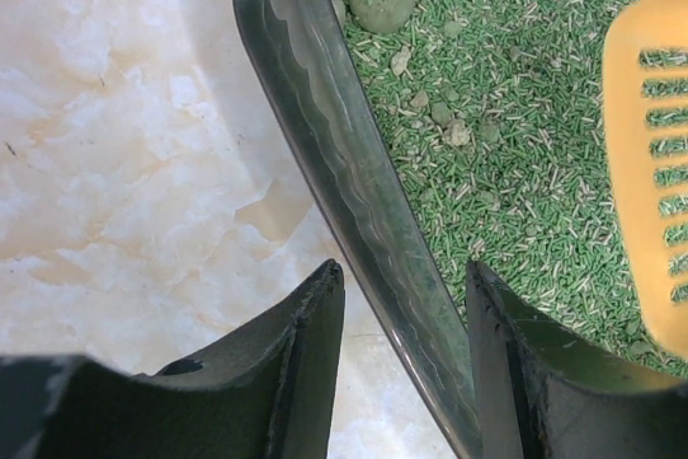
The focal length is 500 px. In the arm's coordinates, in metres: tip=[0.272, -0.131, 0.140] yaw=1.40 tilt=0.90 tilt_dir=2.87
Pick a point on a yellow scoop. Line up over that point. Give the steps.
Yellow scoop: at (668, 28)
Where the gripper would land: (395, 264)
Error right in the picture ≈ 0.070 m
Error up in the picture ≈ 0.068 m
Picture right, in the arm's axes = (cos(yaw), sin(yaw)) = (cos(1.40), sin(1.40)) = (0.170, 0.985)
Picture up, in the arm's axes = (-sin(yaw), cos(yaw)) = (-0.985, 0.170)
Move = error right × picture right + error up × picture up = 0.070 × (0.170, 0.985) + 0.068 × (-0.985, 0.170) = (-0.055, 0.081) m
New position = tip + move = (0.272, -0.131) + (-0.055, 0.081) = (0.217, -0.050) m
Length of the move = √((-0.055)² + 0.081²) = 0.098 m
Lined up before moving (within 0.02 m)? 0.098 ≥ 0.02, so no
